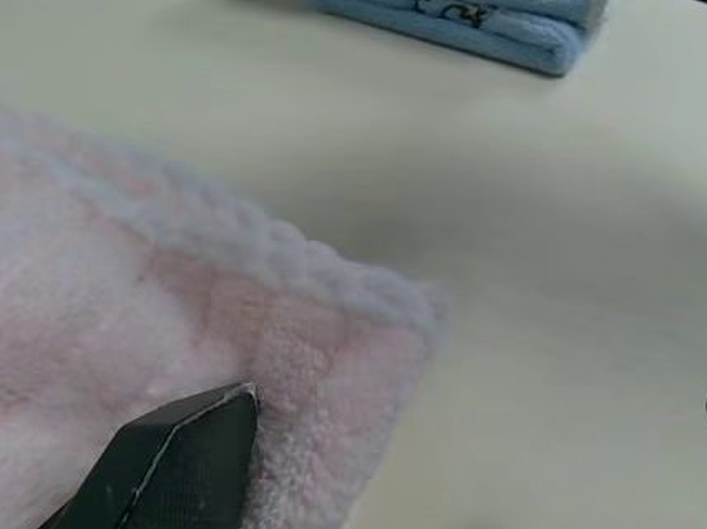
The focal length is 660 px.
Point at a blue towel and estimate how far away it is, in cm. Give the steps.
Position in the image: (540, 30)
Edges: (320, 9), (603, 16)
Size in pixels = sqrt((603 - 320)^2 + (16 - 9)^2) = 283 px
Actual size: about 15.2 cm
Distance from the camera = focal length * actual size / size in pixels = 660 * 15.2 / 283 = 35.4 cm
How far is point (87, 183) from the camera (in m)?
0.116
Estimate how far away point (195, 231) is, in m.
0.113
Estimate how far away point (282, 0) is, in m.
0.364
